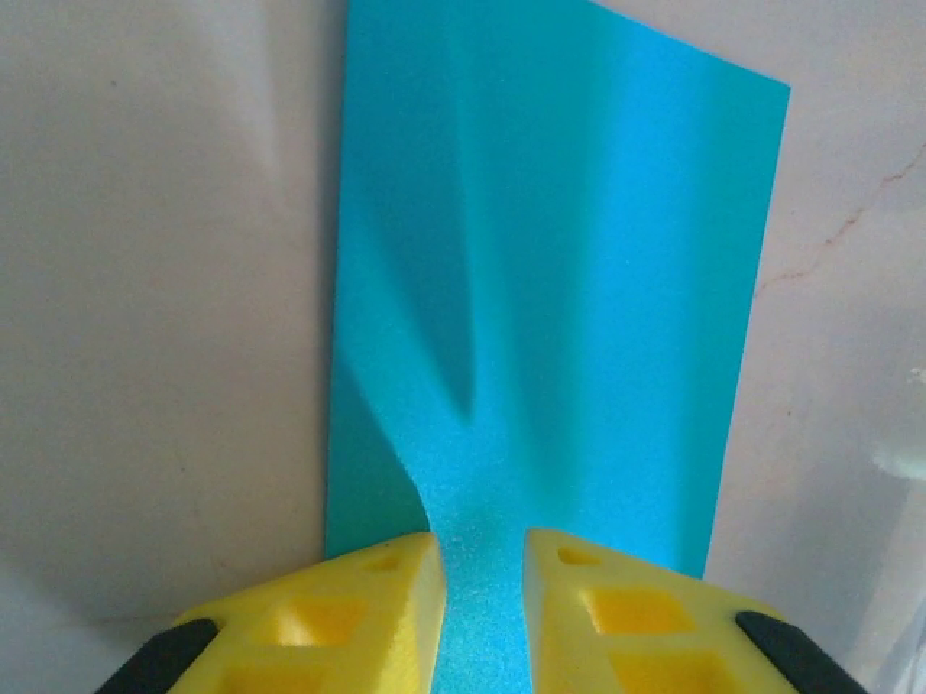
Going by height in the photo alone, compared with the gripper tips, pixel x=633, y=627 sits lower.
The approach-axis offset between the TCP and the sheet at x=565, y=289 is 2.0 cm.
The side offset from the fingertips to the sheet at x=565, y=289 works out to 1.5 cm to the right.
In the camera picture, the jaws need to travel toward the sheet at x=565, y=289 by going up.
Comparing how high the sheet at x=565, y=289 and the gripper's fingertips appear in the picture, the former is higher.
